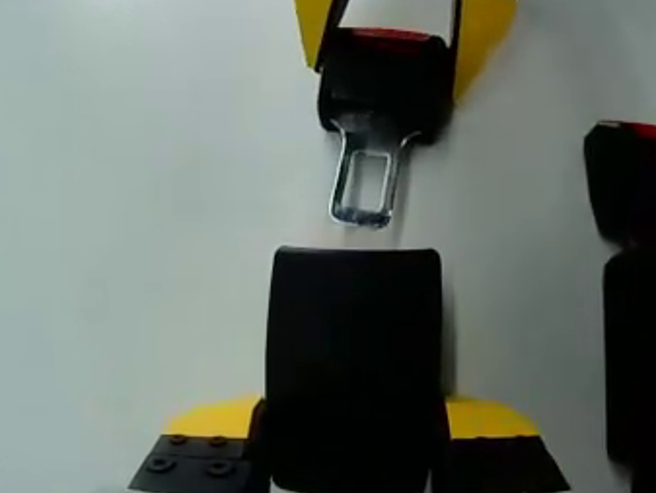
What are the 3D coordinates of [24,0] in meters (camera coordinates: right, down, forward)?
(-0.312, -0.232, 0.276)

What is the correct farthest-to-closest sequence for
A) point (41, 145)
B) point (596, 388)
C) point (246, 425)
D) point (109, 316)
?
point (41, 145), point (109, 316), point (596, 388), point (246, 425)

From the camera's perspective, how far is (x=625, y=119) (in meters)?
0.153

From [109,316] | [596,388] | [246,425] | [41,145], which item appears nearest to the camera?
[246,425]

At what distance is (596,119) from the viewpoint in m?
0.155

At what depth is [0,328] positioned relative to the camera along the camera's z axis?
0.525 ft

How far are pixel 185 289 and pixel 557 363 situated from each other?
141 mm

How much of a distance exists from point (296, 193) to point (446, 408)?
9.8 centimetres

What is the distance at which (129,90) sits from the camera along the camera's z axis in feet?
0.643

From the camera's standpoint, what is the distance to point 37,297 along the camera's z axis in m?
0.163

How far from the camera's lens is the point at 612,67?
16.3cm

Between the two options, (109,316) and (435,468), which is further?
(109,316)

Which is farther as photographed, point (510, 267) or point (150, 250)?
point (150, 250)

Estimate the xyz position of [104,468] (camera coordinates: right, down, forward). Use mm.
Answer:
(-91, 94, 134)

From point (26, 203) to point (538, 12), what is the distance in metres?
0.303

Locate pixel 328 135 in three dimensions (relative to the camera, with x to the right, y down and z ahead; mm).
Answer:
(0, -46, 169)

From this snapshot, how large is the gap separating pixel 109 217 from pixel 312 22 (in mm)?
123

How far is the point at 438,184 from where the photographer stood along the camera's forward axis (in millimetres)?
155

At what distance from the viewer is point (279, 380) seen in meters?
0.107

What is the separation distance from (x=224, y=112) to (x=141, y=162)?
0.047m

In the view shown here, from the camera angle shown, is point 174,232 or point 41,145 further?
point 41,145

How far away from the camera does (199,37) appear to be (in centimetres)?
20.2

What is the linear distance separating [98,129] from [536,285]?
219 millimetres
